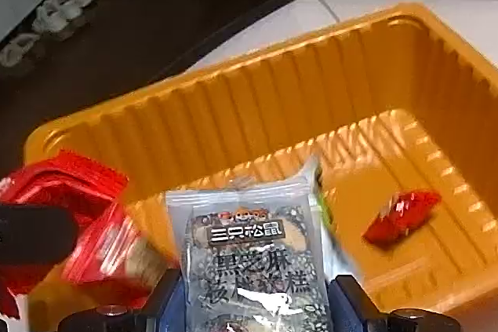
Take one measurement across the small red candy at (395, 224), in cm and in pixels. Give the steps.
Physical span ≈ 4.4 cm
Endpoints: (374, 246), (430, 190)
Span in the image = √((430 - 374)² + (246 - 190)²) = 79 px
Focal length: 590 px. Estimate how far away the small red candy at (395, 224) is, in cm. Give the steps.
Depth = focal length × physical span / span in the image = 590 × 4.4 / 79 = 32.9 cm
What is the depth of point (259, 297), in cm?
13.4
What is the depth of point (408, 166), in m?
0.362
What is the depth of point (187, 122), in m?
0.370
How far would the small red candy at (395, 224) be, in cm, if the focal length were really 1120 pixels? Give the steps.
Depth = focal length × physical span / span in the image = 1120 × 4.4 / 79 = 62.4 cm
